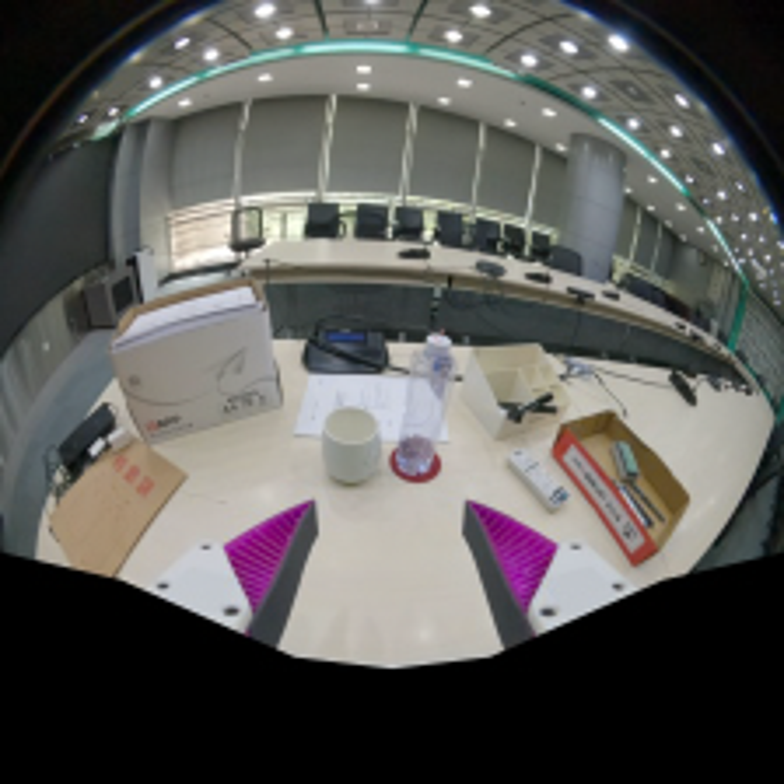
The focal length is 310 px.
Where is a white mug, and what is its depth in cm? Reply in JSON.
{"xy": [362, 453], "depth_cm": 42.6}
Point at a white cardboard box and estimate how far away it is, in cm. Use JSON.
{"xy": [194, 362], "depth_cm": 43.4}
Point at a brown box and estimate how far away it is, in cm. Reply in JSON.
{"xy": [624, 526], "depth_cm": 37.6}
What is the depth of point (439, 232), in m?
4.461
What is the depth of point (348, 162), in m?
3.787
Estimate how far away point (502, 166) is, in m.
4.193
